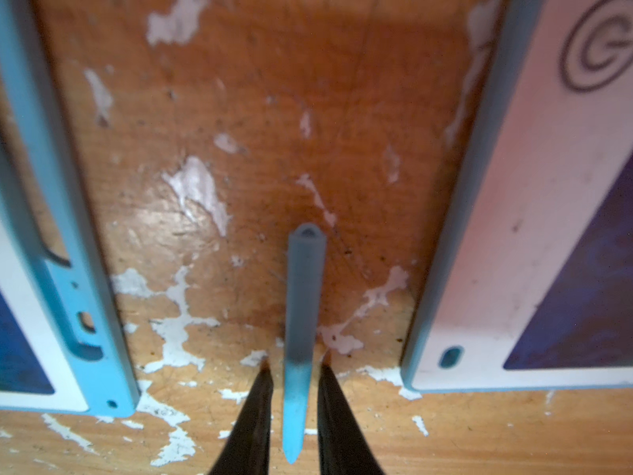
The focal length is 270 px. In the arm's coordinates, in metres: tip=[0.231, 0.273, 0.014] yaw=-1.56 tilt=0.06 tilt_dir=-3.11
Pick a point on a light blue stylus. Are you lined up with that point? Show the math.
Light blue stylus: at (307, 241)
Where the gripper would land: (298, 385)
Gap right in the image ≈ 0.003 m
Gap up in the image ≈ 0.060 m
Image right, in the arm's axes = (cos(yaw), sin(yaw)) = (cos(-1.56), sin(-1.56)) = (0.011, -1.000)
Image up, in the arm's axes = (-sin(yaw), cos(yaw)) = (1.000, 0.011)
Move = gap right · image right + gap up · image up = 0.003 · (0.011, -1.000) + 0.060 · (1.000, 0.011) = (0.060, -0.002) m
Target = tip + move = (0.231, 0.273) + (0.060, -0.002) = (0.291, 0.271) m
Length of the move = √(0.060² + (-0.002)²) = 0.060 m
Lined up (within 0.02 m)? 0.060 ≥ 0.02, so no
